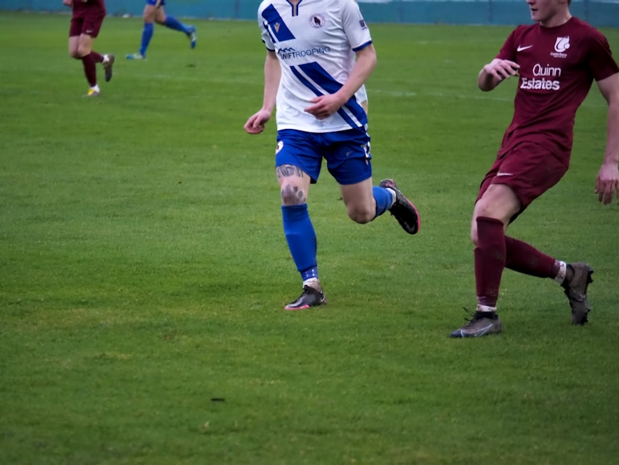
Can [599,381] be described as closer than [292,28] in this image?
Yes

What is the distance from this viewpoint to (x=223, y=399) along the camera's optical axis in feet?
29.6

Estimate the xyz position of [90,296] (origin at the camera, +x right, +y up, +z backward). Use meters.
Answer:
(-1.29, -0.38, -12.63)

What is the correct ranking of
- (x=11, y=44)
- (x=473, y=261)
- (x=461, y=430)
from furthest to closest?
(x=11, y=44)
(x=473, y=261)
(x=461, y=430)

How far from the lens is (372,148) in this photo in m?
24.8

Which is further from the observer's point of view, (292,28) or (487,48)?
(487,48)

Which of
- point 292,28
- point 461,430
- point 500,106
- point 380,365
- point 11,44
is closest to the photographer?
point 461,430

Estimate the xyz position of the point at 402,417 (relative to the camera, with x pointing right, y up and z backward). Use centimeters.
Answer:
(38, -75, -870)

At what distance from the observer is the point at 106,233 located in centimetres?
1640

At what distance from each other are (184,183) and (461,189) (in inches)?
105

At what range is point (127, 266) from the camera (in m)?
14.2

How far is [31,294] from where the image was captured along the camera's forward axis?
41.5 feet

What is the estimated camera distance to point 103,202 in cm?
1877

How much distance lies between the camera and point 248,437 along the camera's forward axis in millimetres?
8218

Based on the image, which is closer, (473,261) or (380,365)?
(380,365)

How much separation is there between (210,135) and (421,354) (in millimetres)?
16377

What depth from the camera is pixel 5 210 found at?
18002 millimetres

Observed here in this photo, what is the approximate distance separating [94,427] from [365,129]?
15.7 ft

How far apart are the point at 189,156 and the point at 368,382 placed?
14397mm

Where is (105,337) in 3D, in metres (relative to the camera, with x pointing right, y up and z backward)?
(-1.04, -0.53, -10.90)

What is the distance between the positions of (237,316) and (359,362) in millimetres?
1800

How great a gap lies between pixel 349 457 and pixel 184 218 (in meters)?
9.85

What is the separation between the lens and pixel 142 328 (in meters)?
11.2
